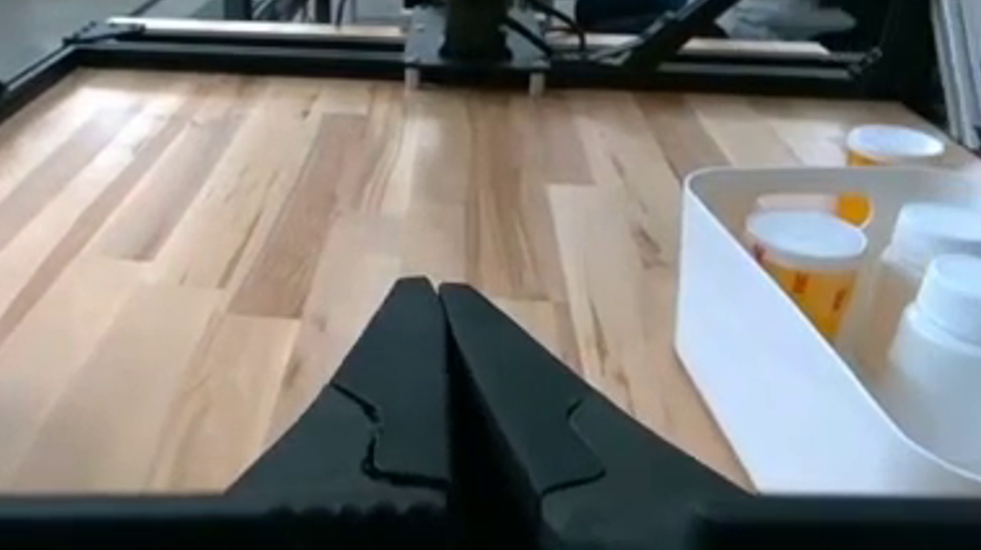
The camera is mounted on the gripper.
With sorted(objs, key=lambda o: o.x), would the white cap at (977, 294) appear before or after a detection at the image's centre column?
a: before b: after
b
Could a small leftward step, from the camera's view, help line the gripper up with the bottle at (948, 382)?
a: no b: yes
a
